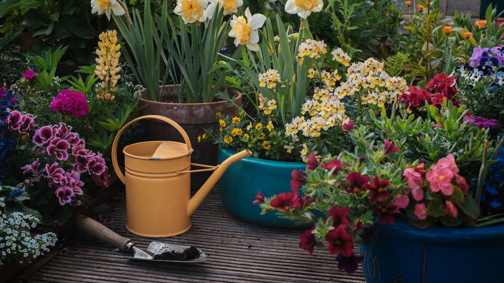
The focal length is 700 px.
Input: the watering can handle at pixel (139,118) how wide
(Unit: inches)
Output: roughly 7.0 in
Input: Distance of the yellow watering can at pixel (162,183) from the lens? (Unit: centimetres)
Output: roughly 161.3 cm
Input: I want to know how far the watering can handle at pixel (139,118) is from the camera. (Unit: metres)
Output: roughly 1.641 m
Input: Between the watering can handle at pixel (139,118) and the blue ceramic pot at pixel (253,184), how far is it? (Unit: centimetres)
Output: roughly 30.8 cm
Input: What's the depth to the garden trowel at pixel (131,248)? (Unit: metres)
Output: roughly 1.536 m
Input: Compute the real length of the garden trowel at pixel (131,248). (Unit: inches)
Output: roughly 11.8 in
